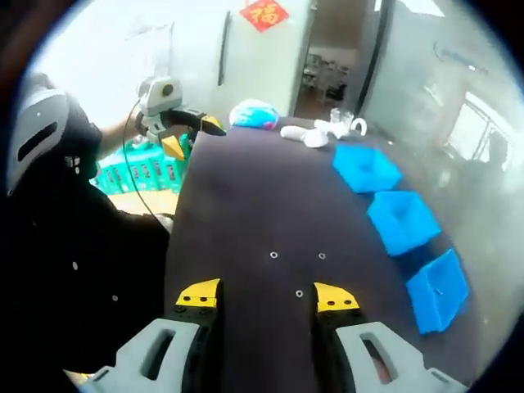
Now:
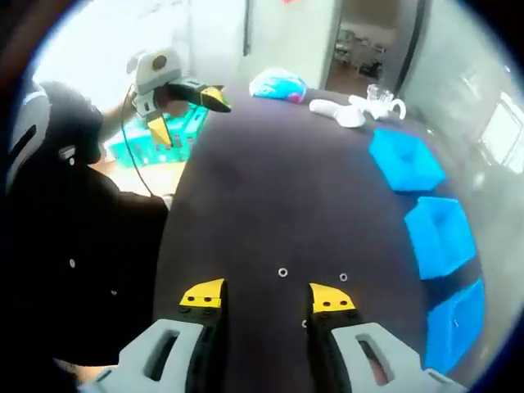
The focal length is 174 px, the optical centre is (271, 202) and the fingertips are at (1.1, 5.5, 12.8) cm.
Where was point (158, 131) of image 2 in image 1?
[172, 146]
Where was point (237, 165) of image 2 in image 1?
[227, 180]
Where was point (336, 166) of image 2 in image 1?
[306, 178]
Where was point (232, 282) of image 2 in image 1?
[229, 282]
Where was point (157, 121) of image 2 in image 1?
[170, 138]
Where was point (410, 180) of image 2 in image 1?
[370, 183]
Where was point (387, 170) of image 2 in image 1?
[348, 177]
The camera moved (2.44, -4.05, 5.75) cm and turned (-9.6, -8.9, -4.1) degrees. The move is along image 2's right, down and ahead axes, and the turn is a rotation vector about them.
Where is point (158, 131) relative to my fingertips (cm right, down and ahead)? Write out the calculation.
In image 1: (172, 146)
Lens distortion: too large to triangulate
Depth by eye ≈ 15.1 cm
Right of the camera ≈ -12.5 cm
Down from the camera ≈ -7.8 cm
Offset = (right, down, depth) - fingertips = (-12.5, -7.8, 15.1) - (1.1, 5.5, 12.8) = (-13.6, -13.3, 2.3) cm
Would the fingertips close on that exact spot? no
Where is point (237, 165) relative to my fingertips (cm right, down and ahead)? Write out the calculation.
In image 1: (227, 180)
Lens distortion: small
With the camera's turn undone = (227, 180) rotated by (9.6, 8.9, 4.1) degrees = (257, 148)
Shift in x = 257 - 237 = 20 px
Pixels from centre = 257 - 271 = -14 px
Depth = (focal length * move right - pixels from centre * move ahead) / shift = (174 * 2.44 - (-14) * 5.75) / 20 = (424.56 - (-80.5)) / 20 = 505.06 / 20 = 25.3 cm
Right of the camera ≈ -5.1 cm
Down from the camera ≈ -5.4 cm
Offset = (right, down, depth) - fingertips = (-5.1, -5.4, 25.3) - (1.1, 5.5, 12.8) = (-6.2, -10.9, 12.5) cm
Would the fingertips close on that exact spot? no
